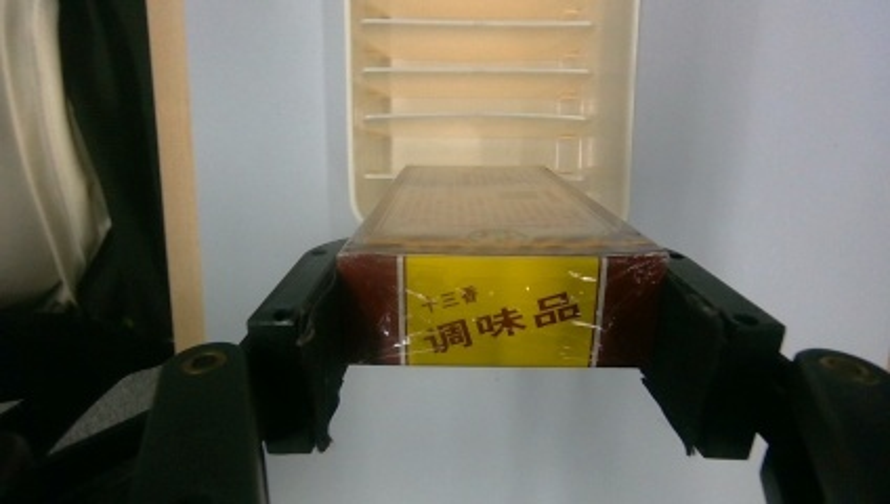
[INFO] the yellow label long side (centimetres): 3
